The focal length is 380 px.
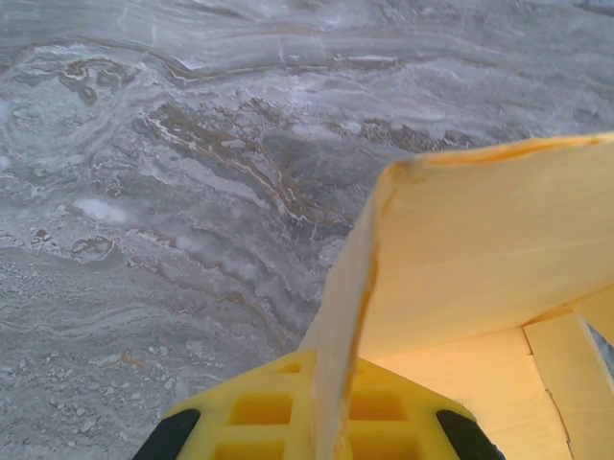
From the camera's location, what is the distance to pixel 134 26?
31.4cm

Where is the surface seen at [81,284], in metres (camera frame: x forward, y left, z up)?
(0.205, 0.127, -0.029)

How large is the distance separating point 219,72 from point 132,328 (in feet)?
0.687

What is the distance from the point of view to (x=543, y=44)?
16.19 inches

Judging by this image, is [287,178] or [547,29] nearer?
[287,178]

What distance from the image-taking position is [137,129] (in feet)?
0.861

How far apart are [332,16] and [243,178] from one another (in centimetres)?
21.8

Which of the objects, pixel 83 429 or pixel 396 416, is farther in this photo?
pixel 83 429

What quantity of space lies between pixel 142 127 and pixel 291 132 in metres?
0.106

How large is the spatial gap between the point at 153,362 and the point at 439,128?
0.894ft

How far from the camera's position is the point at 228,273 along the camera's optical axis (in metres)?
0.223

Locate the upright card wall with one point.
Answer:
(480, 249)

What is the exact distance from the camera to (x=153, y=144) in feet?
0.848

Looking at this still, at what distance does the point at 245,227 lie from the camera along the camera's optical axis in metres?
0.239

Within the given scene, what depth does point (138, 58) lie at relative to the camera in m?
0.296

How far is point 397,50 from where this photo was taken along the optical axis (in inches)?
14.15

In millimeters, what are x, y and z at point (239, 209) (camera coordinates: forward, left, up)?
(245, 47, 14)

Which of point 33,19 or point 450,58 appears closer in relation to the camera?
point 33,19
